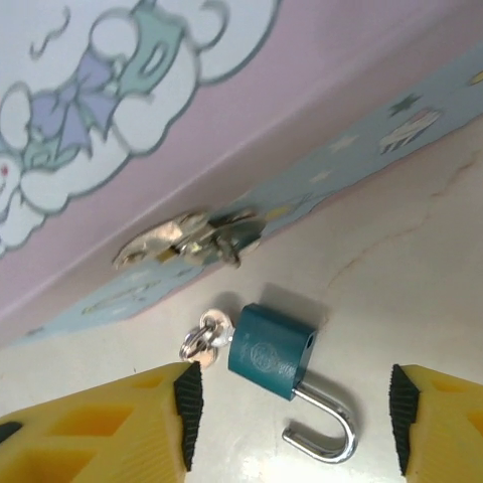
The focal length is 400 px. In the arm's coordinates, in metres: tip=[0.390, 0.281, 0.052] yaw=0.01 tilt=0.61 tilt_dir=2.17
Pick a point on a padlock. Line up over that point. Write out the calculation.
Padlock: pixel (267, 351)
Going straight down, the gripper lands at: (338, 347)
Gap right in the image ~ -0.021 m
Gap up in the image ~ -0.001 m
Image right, in the arm's axes = (cos(yaw), sin(yaw)) = (cos(0.01), sin(0.01)) = (1.000, 0.010)
Image up, in the arm's axes = (-sin(yaw), cos(yaw)) = (-0.010, 1.000)
Move = gap right * image right + gap up * image up = -0.021 * (1.000, 0.010) + (-0.001) * (-0.010, 1.000) = (-0.021, -0.001) m
Goal = tip + move = (0.390, 0.281) + (-0.021, -0.001) = (0.369, 0.280) m
Distance to move = sqrt((-0.021)**2 + (-0.001)**2) = 0.021 m
Lined up to begin with (within 0.02 m)? 0.021 >= 0.02, so no
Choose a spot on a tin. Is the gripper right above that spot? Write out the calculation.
Tin: pixel (303, 110)
Going straight down, the gripper lands at: (338, 347)
Gap right in the image ~ 0.015 m, ignoring height (the point only appears left of the landing spot because of the viewpoint)
Gap up in the image ~ 0.051 m
Image right, in the arm's axes = (cos(yaw), sin(yaw)) = (cos(0.01), sin(0.01)) = (1.000, 0.010)
Image up, in the arm's axes = (-sin(yaw), cos(yaw)) = (-0.010, 1.000)
Move = gap right * image right + gap up * image up = 0.015 * (1.000, 0.010) + 0.051 * (-0.010, 1.000) = (0.014, 0.051) m
Goal = tip + move = (0.390, 0.281) + (0.014, 0.051) = (0.404, 0.332) m
Distance to move = sqrt(0.014**2 + 0.051**2) = 0.053 m
Lined up (within 0.02 m)? 0.053 >= 0.02, so no
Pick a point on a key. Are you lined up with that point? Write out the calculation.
Key: pixel (204, 337)
Going straight down, the gripper lands at: (338, 347)
Gap right in the image ~ -0.051 m
Gap up in the image ~ 0.000 m
Image right, in the arm's axes = (cos(yaw), sin(yaw)) = (cos(0.01), sin(0.01)) = (1.000, 0.010)
Image up, in the arm's axes = (-sin(yaw), cos(yaw)) = (-0.010, 1.000)
Move = gap right * image right + gap up * image up = -0.051 * (1.000, 0.010) + 0.000 * (-0.010, 1.000) = (-0.051, -0.001) m
Goal = tip + move = (0.390, 0.281) + (-0.051, -0.001) = (0.339, 0.280) m
Distance to move = sqrt((-0.051)**2 + (-0.001)**2) = 0.051 m
Lined up (within 0.02 m)? 0.051 >= 0.02, so no
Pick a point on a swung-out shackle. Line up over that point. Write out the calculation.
Swung-out shackle: pixel (326, 429)
Going straight down, the gripper lands at: (338, 347)
Gap right in the image ~ -0.004 m
Gap up in the image ~ -0.028 m
Image right, in the arm's axes = (cos(yaw), sin(yaw)) = (cos(0.01), sin(0.01)) = (1.000, 0.010)
Image up, in the arm's axes = (-sin(yaw), cos(yaw)) = (-0.010, 1.000)
Move = gap right * image right + gap up * image up = -0.004 * (1.000, 0.010) + (-0.028) * (-0.010, 1.000) = (-0.004, -0.028) m
Goal = tip + move = (0.390, 0.281) + (-0.004, -0.028) = (0.386, 0.253) m
Distance to move = sqrt((-0.004)**2 + (-0.028)**2) = 0.028 m
Lined up to begin with (within 0.02 m)? 0.028 >= 0.02, so no
